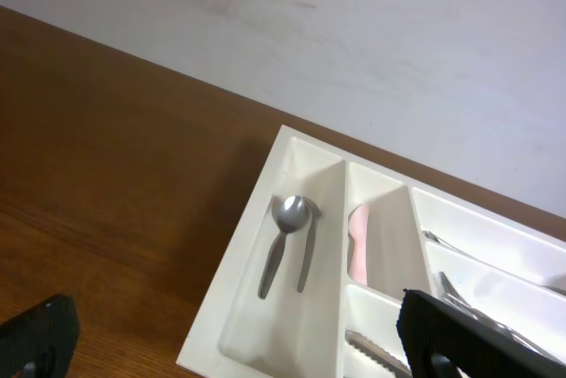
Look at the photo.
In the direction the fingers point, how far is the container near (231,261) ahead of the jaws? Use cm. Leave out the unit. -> 9.0
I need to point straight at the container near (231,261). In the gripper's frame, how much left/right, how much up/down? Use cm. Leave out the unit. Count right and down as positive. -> [-0.5, 5.3]
